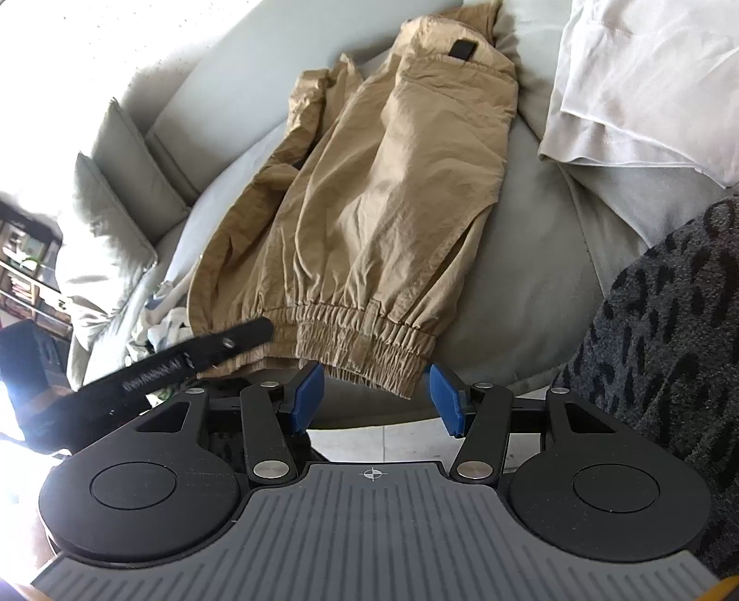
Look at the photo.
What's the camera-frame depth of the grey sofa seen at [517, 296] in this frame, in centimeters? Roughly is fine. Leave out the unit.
23
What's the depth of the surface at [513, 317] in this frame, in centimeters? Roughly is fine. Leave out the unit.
23
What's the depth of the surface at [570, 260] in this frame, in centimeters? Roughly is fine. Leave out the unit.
22
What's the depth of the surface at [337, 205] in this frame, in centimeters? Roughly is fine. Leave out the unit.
35
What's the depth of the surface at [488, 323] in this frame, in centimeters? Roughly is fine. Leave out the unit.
24
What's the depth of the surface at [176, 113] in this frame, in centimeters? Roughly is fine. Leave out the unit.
72
